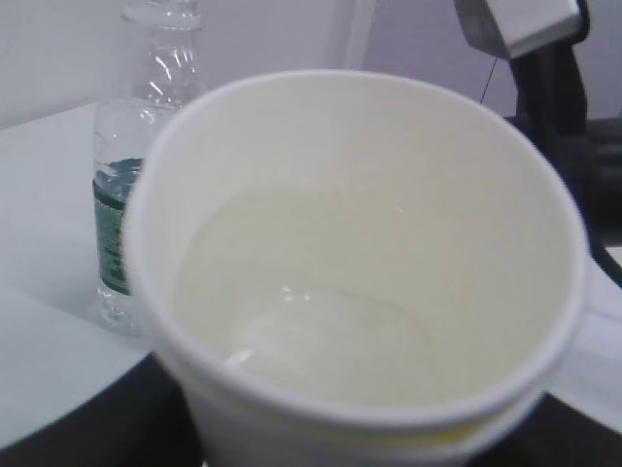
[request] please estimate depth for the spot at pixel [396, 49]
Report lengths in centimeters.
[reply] 112.0 cm.
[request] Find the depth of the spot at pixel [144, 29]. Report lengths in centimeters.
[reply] 18.5 cm.
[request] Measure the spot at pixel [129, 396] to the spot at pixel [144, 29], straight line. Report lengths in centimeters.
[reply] 15.4 cm.
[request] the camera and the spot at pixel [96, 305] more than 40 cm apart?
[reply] Nope.
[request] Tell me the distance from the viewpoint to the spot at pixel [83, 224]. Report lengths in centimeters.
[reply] 30.9 cm.
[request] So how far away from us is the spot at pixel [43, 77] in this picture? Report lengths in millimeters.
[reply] 420 mm.
